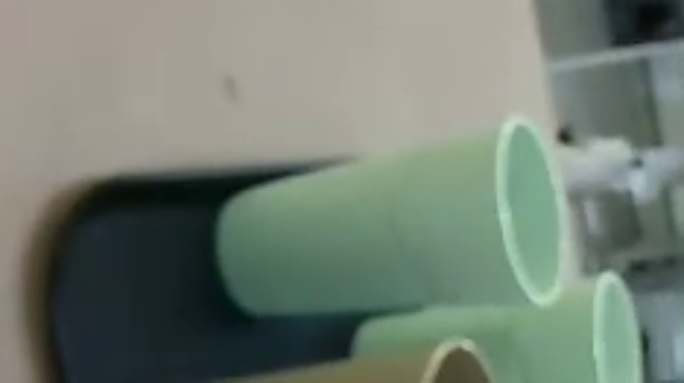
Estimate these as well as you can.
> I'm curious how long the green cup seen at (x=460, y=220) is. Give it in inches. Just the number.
6.8
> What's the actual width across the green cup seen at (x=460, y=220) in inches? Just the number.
2.8
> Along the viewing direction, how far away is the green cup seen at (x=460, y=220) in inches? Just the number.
18.0
